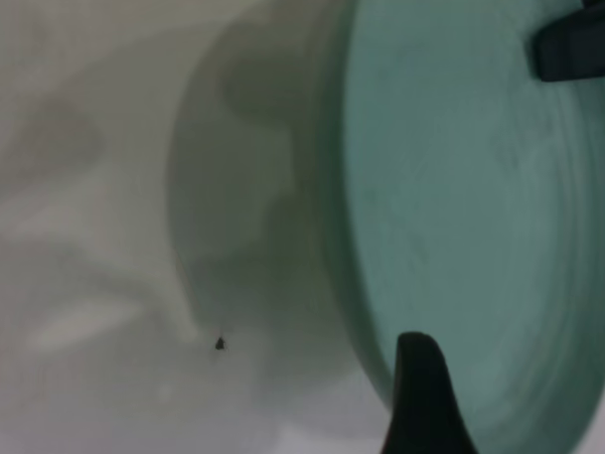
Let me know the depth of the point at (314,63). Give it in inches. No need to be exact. 11 in.
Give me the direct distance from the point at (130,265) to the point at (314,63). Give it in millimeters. ~124 mm
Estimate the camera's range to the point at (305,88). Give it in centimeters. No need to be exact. Its depth is about 27 cm.
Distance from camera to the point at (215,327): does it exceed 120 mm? Yep.
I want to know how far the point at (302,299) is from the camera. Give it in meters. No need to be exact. It's 0.26 m away.
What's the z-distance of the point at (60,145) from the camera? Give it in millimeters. About 215 mm.
